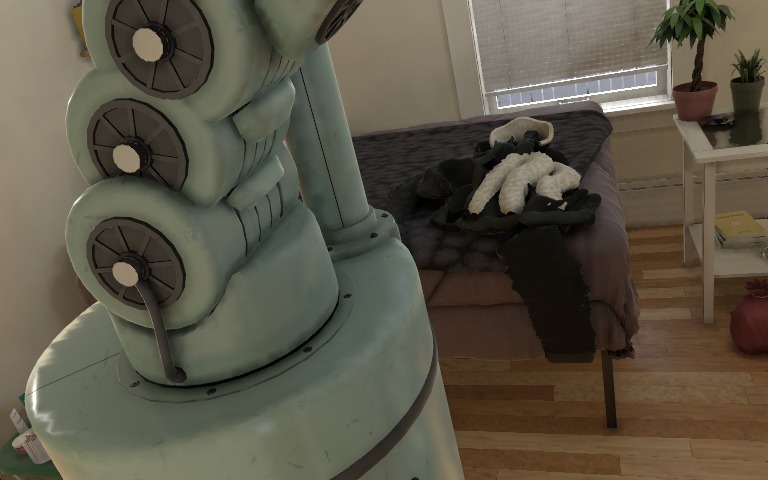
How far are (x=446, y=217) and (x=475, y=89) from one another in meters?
1.461

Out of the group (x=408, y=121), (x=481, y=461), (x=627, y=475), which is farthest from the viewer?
(x=408, y=121)

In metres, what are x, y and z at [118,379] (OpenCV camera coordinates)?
(-0.173, 0.091, 0.387)

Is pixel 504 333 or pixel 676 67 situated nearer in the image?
pixel 504 333

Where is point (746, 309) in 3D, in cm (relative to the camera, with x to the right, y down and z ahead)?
(129.1, 24.8, 211.2)

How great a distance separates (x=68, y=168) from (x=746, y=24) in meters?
3.058

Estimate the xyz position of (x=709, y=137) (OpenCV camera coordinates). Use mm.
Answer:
(1215, -382, 2213)

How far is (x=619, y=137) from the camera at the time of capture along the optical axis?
3028 millimetres

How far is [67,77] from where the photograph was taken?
2.590 meters

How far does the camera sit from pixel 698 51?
231.3 centimetres

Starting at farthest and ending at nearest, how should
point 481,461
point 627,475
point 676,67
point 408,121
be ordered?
1. point 408,121
2. point 676,67
3. point 481,461
4. point 627,475

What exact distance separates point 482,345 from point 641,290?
115.9 cm

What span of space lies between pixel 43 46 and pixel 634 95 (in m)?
2.757

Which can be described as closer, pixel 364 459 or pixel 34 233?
pixel 364 459

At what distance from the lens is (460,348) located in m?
1.922

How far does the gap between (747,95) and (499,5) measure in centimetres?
119.9

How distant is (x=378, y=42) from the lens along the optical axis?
123.29 inches

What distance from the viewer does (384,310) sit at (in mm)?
391

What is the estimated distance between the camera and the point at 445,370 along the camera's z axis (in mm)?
2475

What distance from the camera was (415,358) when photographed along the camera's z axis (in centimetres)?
39.9

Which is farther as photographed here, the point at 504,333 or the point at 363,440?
the point at 504,333

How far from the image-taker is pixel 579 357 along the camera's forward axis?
68.47 inches

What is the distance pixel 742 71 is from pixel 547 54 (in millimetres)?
922
